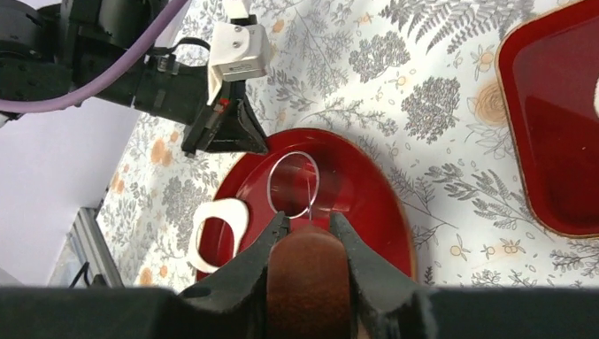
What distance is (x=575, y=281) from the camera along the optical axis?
0.253m

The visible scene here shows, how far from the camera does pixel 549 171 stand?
27.3 cm

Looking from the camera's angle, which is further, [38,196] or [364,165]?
[38,196]

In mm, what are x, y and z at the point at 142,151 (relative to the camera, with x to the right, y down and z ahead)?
(-293, -33, 726)

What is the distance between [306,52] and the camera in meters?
0.478

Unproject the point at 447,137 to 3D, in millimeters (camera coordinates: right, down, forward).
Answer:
(131, -28, 335)

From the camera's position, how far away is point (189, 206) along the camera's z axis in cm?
58.5

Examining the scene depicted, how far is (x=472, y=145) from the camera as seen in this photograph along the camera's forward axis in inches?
12.52

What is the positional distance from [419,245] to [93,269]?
0.679m

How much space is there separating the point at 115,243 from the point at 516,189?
69.2 cm

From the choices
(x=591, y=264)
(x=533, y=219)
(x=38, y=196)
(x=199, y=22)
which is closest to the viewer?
(x=591, y=264)

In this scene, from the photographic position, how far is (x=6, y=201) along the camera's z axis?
2.588ft

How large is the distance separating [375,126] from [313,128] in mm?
67

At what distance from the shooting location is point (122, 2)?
0.979 ft

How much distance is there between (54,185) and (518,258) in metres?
0.883

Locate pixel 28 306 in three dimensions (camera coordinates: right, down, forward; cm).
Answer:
(-2.4, 1.2, 3.4)

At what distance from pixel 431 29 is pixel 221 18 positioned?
1.255 feet

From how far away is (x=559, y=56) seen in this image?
28.3cm

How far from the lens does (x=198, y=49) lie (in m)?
0.661

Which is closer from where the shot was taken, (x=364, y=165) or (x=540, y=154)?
(x=540, y=154)

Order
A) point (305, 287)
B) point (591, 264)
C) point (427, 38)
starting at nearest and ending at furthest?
point (305, 287) < point (591, 264) < point (427, 38)

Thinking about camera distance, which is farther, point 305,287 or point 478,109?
point 478,109

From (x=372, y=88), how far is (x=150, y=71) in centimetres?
21.7
